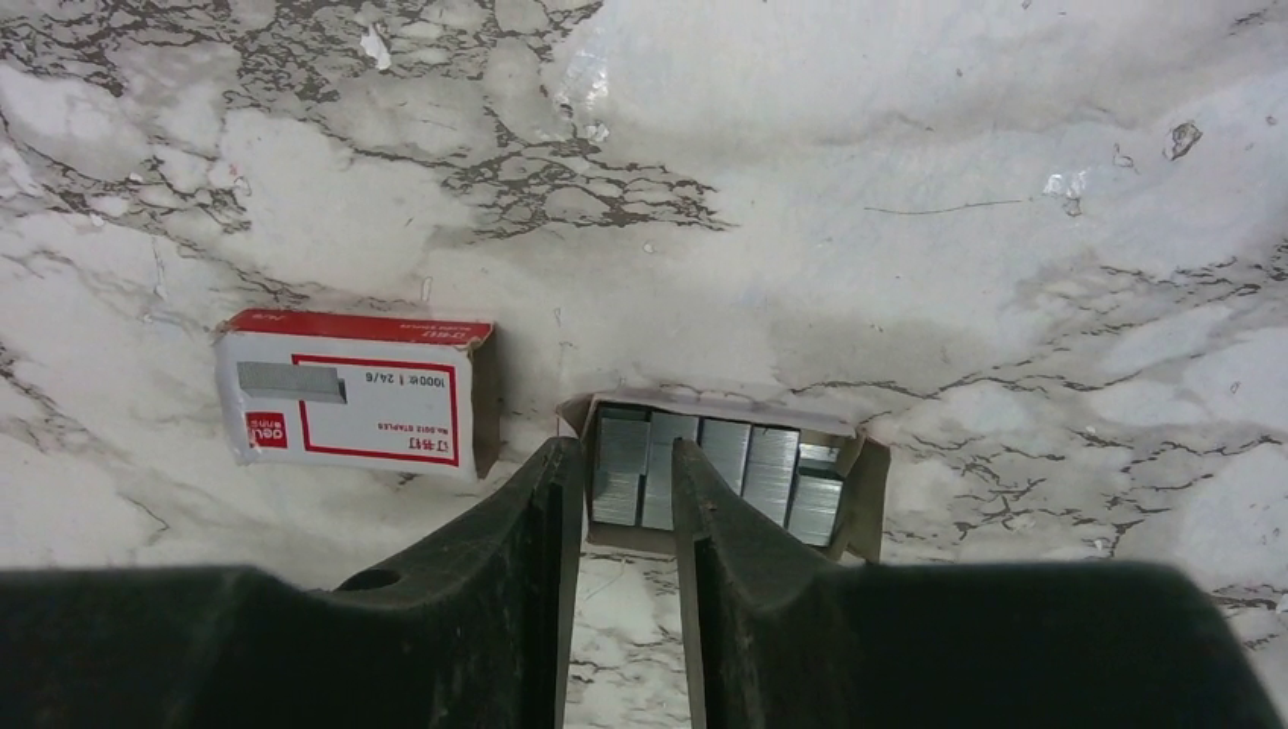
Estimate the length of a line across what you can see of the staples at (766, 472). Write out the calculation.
Physical size ≈ 1.3 cm
Edges: (744, 468), (792, 478)
Size in the image = sqrt((792 - 744)^2 + (478 - 468)^2) = 49 px
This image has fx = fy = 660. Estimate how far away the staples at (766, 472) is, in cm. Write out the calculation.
Depth = focal length * physical size / size in the image = 660 * 1.3 / 49 = 17.5 cm
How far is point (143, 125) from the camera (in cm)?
16.4
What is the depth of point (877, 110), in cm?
14.9
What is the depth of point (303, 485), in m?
0.194
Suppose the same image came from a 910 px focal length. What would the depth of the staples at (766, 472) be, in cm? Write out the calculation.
Depth = focal length * physical size / size in the image = 910 * 1.3 / 49 = 24.1 cm
